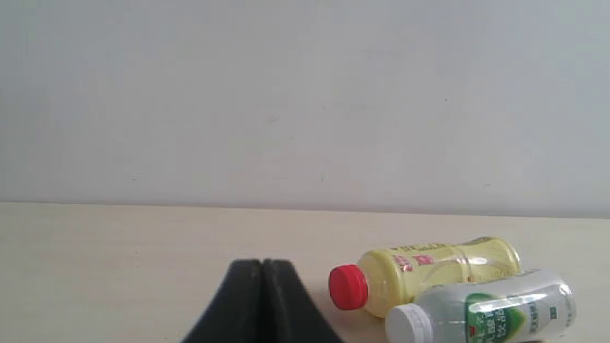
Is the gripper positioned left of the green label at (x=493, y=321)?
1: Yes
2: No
1: Yes
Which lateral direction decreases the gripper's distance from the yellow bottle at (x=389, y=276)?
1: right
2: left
1: right
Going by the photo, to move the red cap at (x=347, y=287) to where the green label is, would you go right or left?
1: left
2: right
2: right
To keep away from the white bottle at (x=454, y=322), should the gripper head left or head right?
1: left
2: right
1: left
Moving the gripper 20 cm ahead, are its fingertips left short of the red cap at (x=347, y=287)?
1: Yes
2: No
1: Yes
